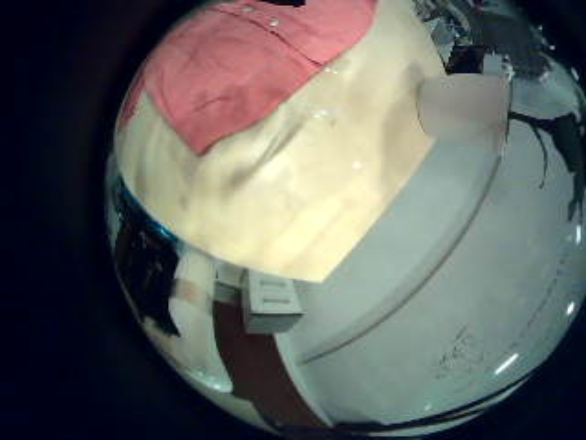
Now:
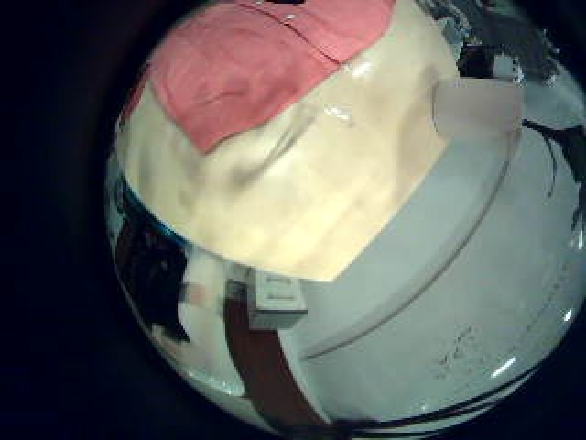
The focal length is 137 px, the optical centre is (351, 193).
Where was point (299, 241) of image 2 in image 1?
[290, 240]
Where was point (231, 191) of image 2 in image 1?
[224, 192]
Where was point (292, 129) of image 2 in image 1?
[279, 131]
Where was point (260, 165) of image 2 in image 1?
[252, 167]
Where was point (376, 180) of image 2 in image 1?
[363, 179]
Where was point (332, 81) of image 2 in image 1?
[315, 82]
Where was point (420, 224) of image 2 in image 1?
[413, 223]
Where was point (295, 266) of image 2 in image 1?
[287, 267]
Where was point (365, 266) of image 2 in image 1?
[360, 267]
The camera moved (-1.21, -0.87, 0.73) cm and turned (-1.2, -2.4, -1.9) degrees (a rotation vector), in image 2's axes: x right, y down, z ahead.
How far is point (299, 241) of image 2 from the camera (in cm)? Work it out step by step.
Match in image 1: (290, 240)
Lens distortion: small
Without the rotation = (290, 240) rotated by (1.2, 2.4, 1.9) degrees = (296, 234)
Shift in y = 234 - 241 = -7 px, too small to triangulate
Estimated depth ≈ 26.5 cm
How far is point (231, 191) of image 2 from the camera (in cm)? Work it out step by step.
Match in image 1: (224, 192)
Lens distortion: too large to triangulate
Estimated depth ≈ 16.7 cm
